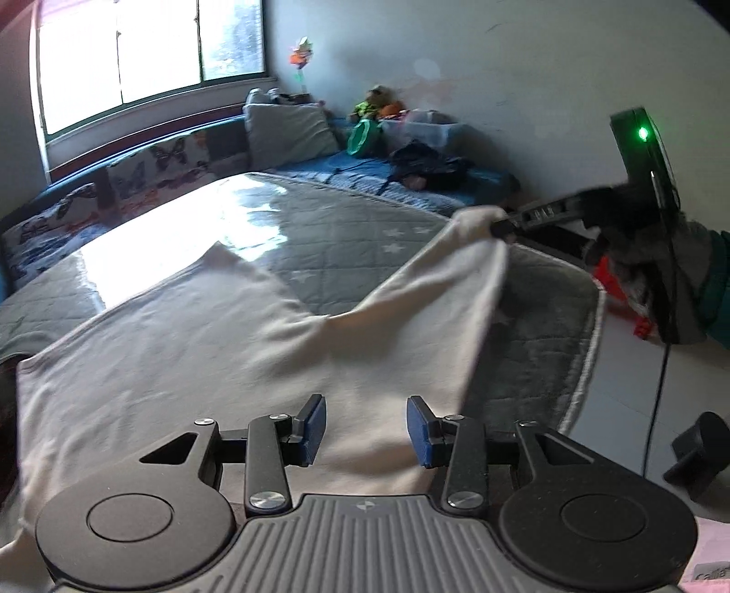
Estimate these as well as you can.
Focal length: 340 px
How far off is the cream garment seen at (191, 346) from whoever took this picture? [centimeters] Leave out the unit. 24.5
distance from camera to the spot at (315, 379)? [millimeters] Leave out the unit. 214
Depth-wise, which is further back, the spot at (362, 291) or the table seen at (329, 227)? table seen at (329, 227)
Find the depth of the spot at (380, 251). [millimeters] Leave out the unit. 362
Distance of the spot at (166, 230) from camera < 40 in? Yes
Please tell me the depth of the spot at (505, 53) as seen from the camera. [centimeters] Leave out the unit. 132.4
